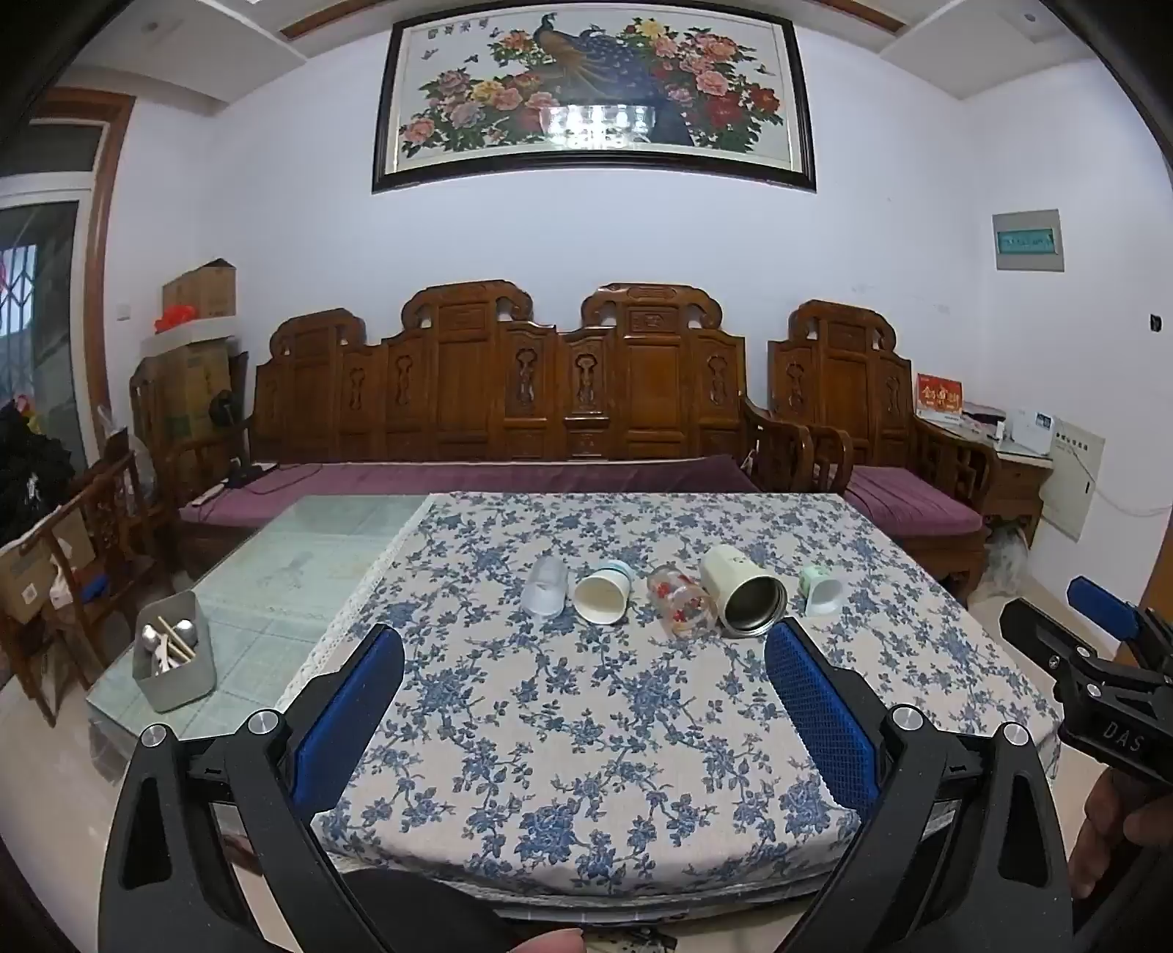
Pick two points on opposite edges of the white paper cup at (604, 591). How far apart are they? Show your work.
Actual span ≈ 6.9 cm
Opposite edges: (577, 584), (628, 597)
Span in the image = sqrt((628 - 577)^2 + (597 - 584)^2) = 53 px
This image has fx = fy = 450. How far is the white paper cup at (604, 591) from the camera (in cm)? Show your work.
Depth = focal length * actual span / span in the image = 450 * 6.9 / 53 = 58.6 cm
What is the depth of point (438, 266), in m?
1.550
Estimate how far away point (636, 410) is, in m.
1.625
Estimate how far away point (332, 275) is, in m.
1.553
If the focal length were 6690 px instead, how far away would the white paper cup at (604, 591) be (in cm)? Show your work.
Depth = focal length * actual span / span in the image = 6690 * 6.9 / 53 = 871.0 cm
